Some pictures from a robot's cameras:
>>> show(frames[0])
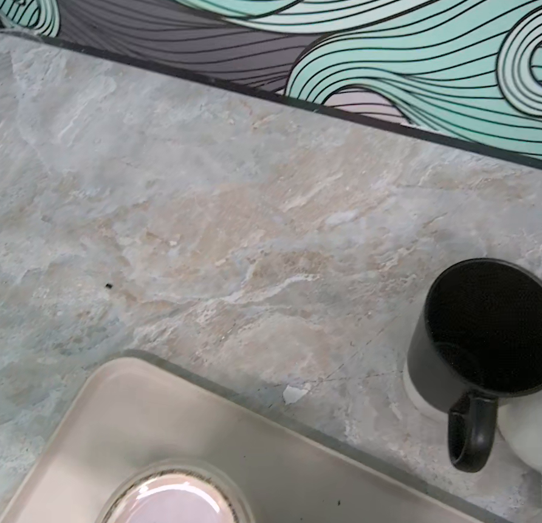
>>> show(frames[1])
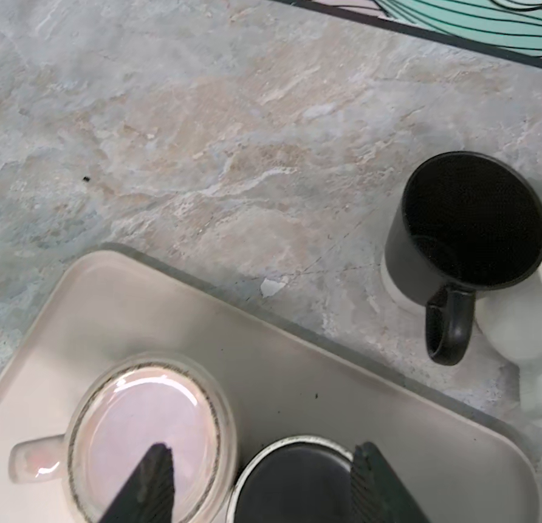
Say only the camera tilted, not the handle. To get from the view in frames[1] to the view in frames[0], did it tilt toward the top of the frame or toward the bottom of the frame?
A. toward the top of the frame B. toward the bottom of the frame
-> A.
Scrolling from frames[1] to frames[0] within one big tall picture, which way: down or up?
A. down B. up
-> B.
